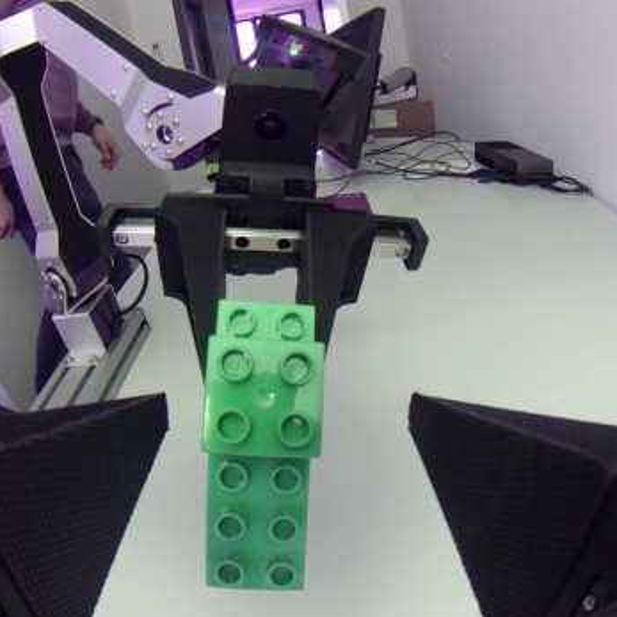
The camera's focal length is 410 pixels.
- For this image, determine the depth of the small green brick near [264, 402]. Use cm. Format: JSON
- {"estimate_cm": 11.2}
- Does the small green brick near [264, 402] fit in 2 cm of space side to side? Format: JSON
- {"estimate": false}
